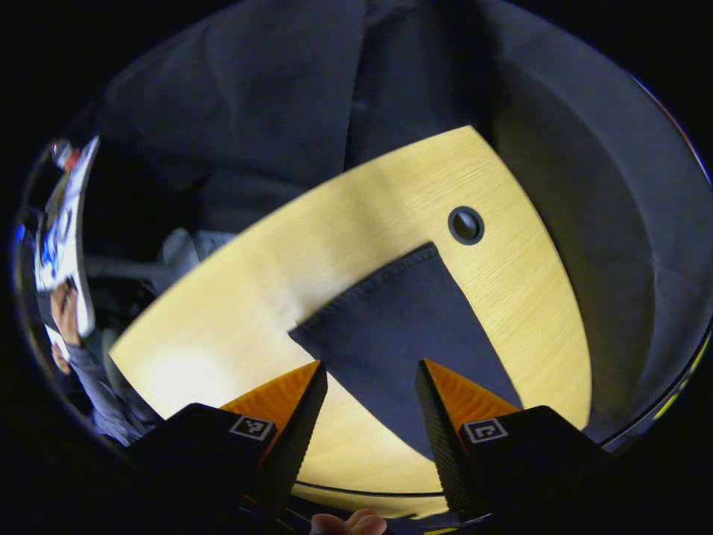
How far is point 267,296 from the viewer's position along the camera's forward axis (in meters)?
0.276

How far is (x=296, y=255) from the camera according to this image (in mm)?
283

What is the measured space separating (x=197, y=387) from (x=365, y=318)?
29.2 centimetres

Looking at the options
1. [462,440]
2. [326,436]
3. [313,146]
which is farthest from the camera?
[313,146]

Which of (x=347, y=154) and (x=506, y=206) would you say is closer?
(x=506, y=206)

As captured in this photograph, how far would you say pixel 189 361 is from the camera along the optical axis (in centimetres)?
25.9

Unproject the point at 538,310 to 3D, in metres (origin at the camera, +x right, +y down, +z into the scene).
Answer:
(0.304, 0.082, 0.309)

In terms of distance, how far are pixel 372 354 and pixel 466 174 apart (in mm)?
328

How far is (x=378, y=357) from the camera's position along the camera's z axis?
279 mm

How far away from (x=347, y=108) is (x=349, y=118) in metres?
0.038

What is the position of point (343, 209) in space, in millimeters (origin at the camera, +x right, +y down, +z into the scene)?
(-17, -84, 293)

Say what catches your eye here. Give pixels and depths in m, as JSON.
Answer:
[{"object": "wooden table", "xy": [263, 297], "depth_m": 0.276}]

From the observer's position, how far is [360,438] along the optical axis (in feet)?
0.899

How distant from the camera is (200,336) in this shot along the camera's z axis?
263 millimetres

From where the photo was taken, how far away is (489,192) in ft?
1.036

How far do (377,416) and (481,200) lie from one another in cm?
39.4

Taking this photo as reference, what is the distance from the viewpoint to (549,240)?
0.313 meters

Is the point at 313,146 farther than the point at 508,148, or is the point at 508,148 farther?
the point at 313,146
